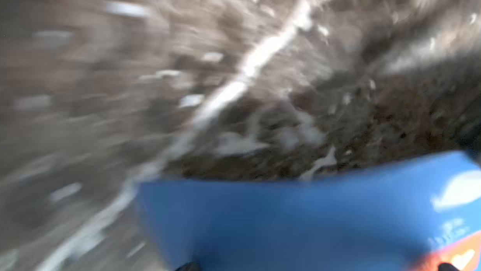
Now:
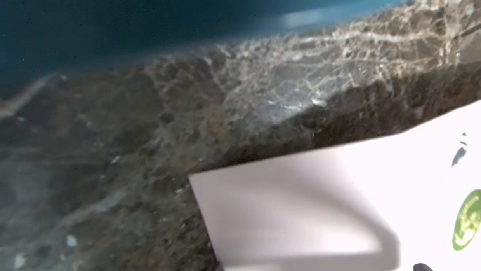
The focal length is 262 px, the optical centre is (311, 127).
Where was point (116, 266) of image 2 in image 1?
[400, 106]
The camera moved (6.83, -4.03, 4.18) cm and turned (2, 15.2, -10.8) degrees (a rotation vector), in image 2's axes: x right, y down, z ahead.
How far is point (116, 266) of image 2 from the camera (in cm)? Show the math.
Match in image 1: (400, 106)
Lens distortion: small, but non-square pixels can throw off triangulation
Depth ≈ 8.0 cm
